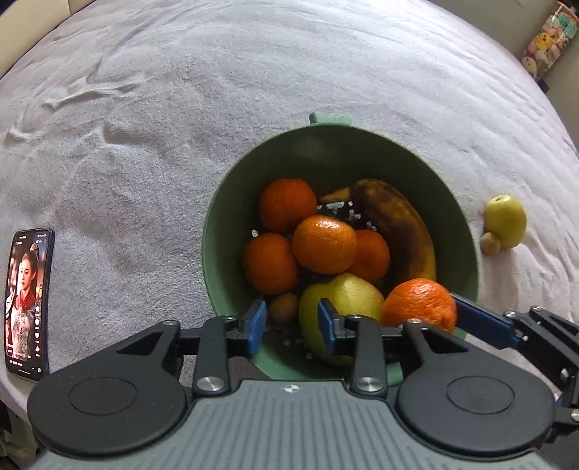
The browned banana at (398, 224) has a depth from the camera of 20.3 centimeters.
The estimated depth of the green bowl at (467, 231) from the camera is 17.9 centimeters.
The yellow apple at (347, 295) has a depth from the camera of 17.2 centimeters.
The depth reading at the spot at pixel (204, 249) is 14.3 centimeters.
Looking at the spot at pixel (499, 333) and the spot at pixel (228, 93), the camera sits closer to the spot at pixel (499, 333).
